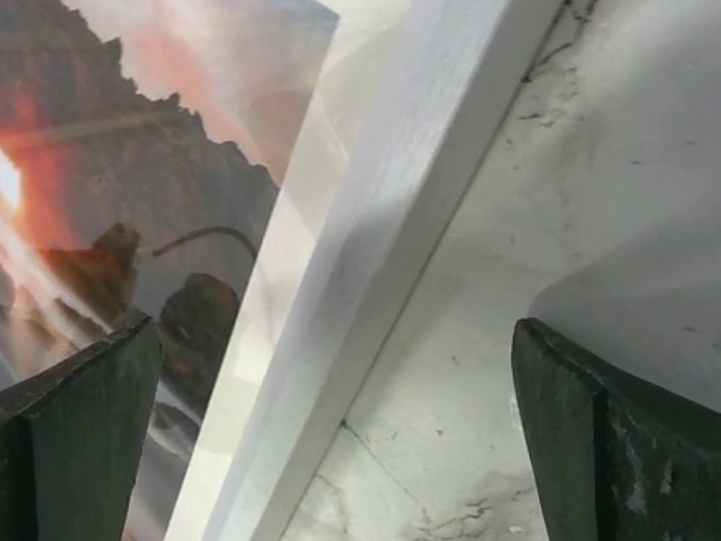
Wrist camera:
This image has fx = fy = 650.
Query: In this image, which is closer: the spot at pixel (219, 285) or the spot at pixel (38, 470)?
Result: spot at pixel (38, 470)
Query: Find the depth of the spot at pixel (392, 148). I need it in inches. Just the number.
Result: 5.9
Query: Which is nearer to the camera, would you say: the spot at pixel (490, 379) or the spot at pixel (650, 164)?
Result: spot at pixel (650, 164)
Query: How far from the camera would you say the spot at pixel (620, 301) is (inches)? Just the number.
Result: 5.3
Query: Please report the distance between the lens and the spot at pixel (364, 30). I need it in inches. Just the number.
Result: 5.8
